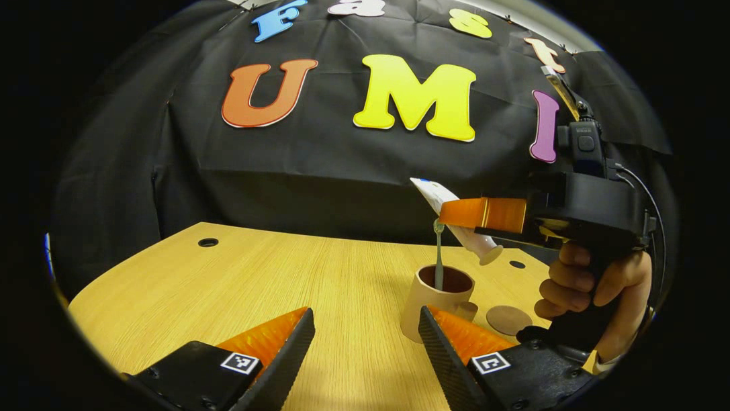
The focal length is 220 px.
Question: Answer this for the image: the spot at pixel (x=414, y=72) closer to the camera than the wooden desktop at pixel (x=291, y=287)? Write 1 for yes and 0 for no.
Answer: 0

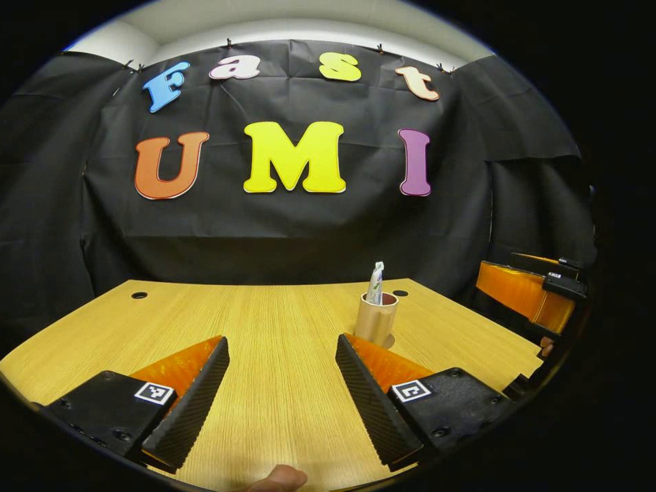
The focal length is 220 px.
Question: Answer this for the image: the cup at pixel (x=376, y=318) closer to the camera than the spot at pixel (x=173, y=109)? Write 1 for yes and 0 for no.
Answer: 1

